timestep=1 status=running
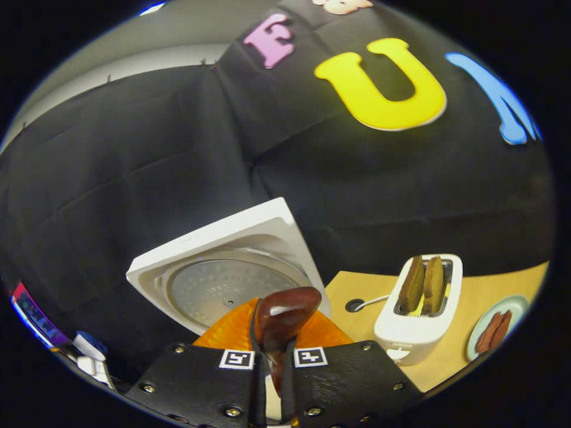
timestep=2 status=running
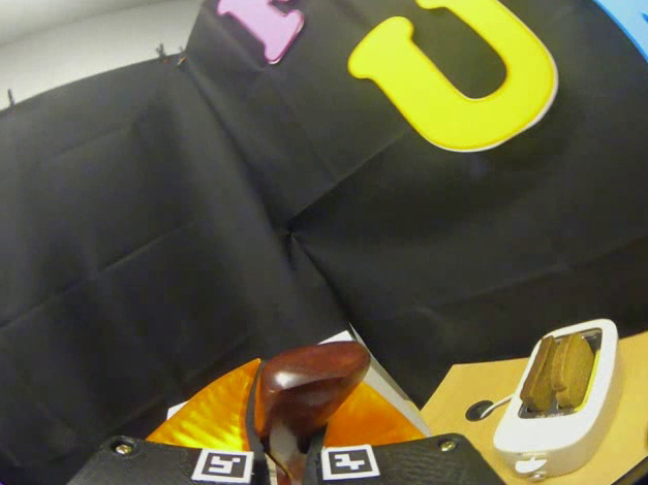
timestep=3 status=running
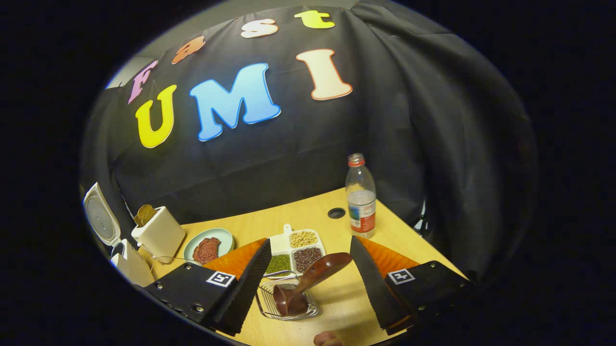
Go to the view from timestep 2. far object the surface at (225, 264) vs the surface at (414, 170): the surface at (225, 264)
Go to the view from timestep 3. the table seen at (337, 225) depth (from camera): 38 cm
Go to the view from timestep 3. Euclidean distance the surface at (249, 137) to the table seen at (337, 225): 45 cm
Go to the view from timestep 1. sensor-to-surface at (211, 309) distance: 19 cm
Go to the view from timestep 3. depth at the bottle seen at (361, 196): 27 cm
